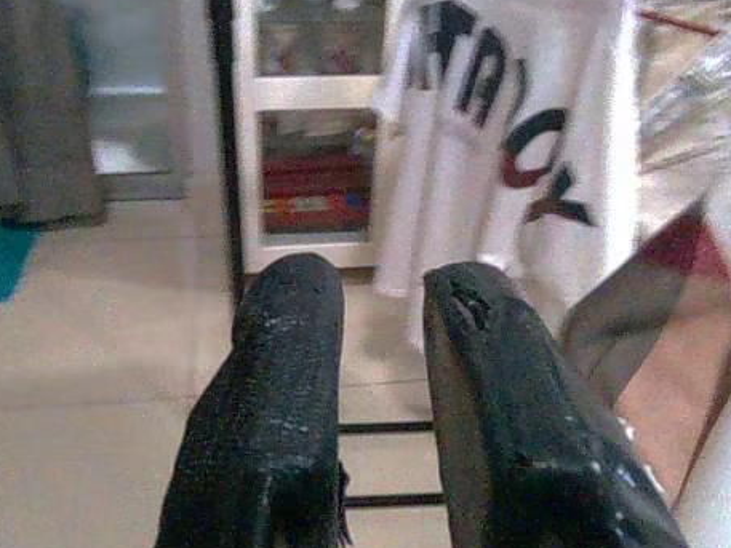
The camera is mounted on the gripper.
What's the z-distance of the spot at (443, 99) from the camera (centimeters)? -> Approximately 76.3 centimeters.
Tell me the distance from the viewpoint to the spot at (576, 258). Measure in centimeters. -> That's 60.8 centimeters.
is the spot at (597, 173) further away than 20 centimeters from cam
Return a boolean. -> True
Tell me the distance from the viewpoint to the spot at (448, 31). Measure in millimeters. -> I'd estimate 735 millimeters.
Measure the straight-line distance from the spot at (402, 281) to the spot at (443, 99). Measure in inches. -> Straight line: 10.7 inches.
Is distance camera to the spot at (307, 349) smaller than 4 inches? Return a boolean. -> True
